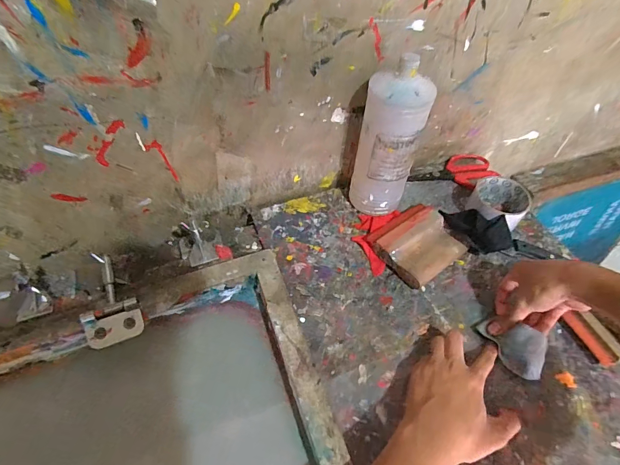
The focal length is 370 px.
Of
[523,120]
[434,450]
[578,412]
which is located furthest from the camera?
[523,120]

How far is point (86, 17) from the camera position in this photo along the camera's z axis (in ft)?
1.082

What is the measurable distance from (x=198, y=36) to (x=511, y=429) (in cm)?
50.9

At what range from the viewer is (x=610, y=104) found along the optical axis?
28.45 inches

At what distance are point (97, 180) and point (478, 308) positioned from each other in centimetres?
52.0

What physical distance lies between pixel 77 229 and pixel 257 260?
0.254m

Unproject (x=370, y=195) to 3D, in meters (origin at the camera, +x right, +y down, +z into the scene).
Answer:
(0.091, -0.055, 0.554)

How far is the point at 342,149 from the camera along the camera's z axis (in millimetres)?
573

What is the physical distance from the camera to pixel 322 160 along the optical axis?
57.6cm

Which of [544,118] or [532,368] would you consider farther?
[544,118]

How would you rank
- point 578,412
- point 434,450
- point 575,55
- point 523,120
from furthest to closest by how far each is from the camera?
point 523,120 > point 575,55 > point 578,412 > point 434,450

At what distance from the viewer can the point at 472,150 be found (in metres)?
0.685

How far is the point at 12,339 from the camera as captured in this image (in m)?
0.420

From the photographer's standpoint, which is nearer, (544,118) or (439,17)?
(439,17)

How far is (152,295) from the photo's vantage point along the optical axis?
45.6cm

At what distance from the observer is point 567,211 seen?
83.8 centimetres

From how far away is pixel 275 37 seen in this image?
0.405 meters

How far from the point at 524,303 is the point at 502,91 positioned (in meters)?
0.357

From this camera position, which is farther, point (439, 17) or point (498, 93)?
point (498, 93)

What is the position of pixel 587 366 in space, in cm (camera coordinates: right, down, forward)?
(34.4, 16.5, 45.6)

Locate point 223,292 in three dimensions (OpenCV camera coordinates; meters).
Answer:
(-0.114, 0.080, 0.488)

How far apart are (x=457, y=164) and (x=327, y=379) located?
1.493ft

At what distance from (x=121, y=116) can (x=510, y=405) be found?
0.548 meters
